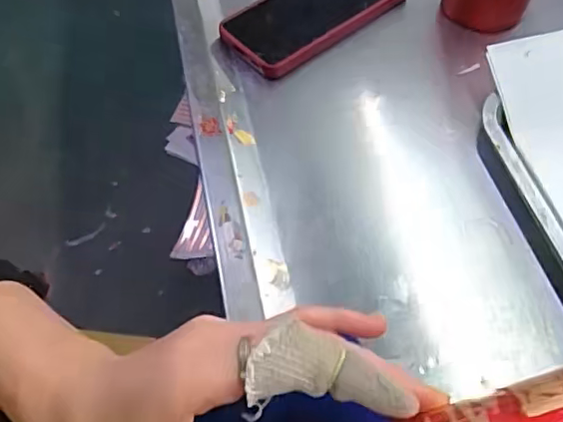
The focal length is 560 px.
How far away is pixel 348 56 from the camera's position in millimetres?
474

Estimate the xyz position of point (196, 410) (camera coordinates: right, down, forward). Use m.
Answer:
(-0.032, 0.073, 0.216)

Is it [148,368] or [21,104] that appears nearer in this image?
[148,368]

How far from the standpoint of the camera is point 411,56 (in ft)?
1.534

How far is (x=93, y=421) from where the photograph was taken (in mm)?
240

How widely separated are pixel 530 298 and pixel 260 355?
0.697ft

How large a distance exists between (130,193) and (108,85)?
560 mm

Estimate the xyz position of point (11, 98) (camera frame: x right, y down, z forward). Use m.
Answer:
(-0.863, -0.363, 1.784)

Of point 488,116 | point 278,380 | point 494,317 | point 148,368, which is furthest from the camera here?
point 488,116

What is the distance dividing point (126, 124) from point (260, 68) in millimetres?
986

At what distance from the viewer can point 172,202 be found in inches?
50.64

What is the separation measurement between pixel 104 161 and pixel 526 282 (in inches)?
46.90

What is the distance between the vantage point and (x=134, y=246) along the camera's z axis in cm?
128.9

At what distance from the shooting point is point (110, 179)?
4.400 ft

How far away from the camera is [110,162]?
1.368 meters

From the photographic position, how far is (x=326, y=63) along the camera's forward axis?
0.473 m

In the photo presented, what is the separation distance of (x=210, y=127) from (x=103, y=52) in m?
1.430

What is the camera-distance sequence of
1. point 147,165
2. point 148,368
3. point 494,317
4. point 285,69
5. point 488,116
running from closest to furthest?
point 148,368 < point 494,317 < point 488,116 < point 285,69 < point 147,165

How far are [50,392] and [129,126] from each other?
1.178 meters

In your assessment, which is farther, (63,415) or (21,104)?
(21,104)

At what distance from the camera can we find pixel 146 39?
157.8cm

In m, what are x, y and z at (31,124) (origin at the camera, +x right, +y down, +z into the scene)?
(-0.791, -0.278, 1.771)

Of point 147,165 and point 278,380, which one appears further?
point 147,165
